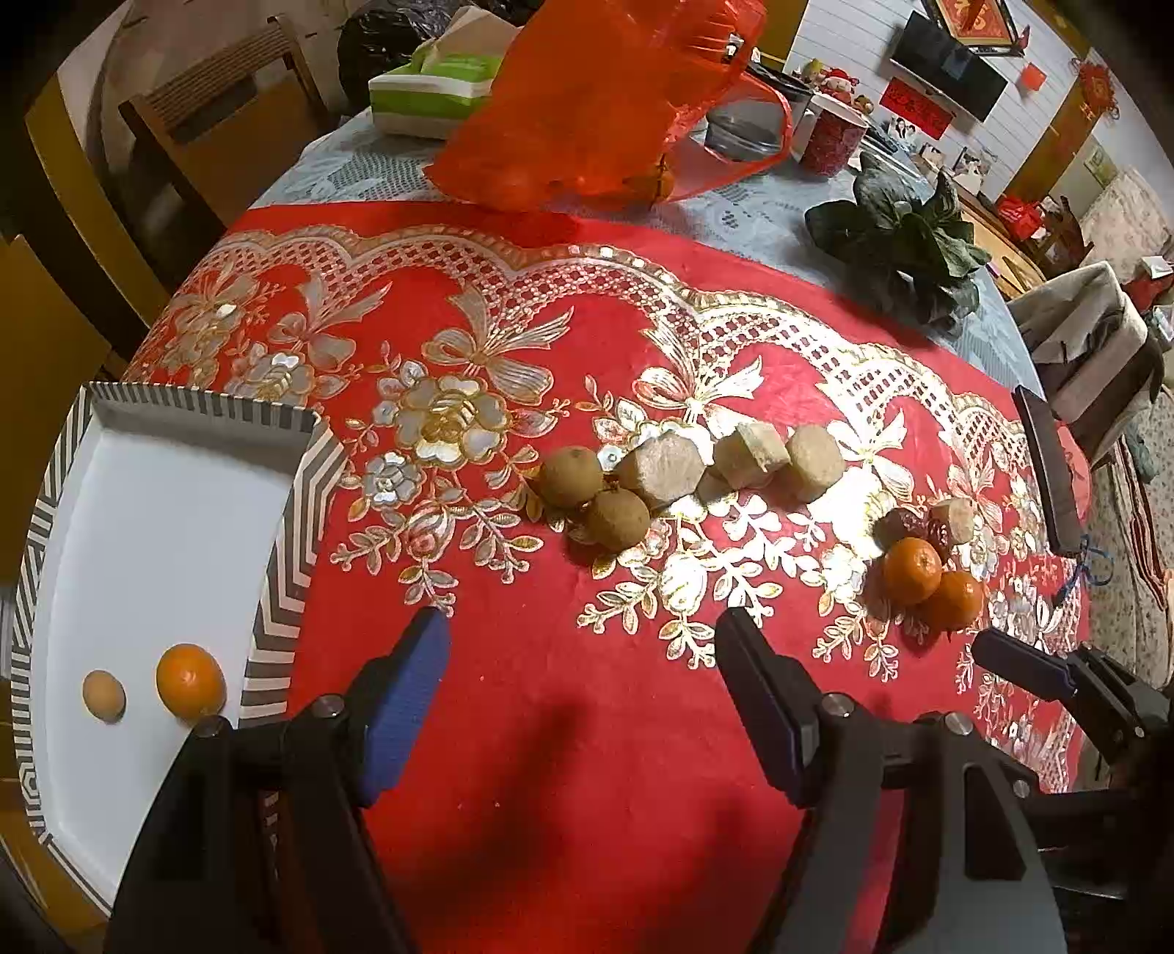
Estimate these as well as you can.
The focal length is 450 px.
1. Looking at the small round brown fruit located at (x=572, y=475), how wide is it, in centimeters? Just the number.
2.6
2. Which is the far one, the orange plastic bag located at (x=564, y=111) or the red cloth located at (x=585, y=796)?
orange plastic bag
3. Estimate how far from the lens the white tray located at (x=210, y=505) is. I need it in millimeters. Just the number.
164
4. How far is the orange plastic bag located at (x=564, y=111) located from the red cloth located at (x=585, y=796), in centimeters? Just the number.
32.9
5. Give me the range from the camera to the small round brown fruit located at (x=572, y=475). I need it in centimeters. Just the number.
17.0
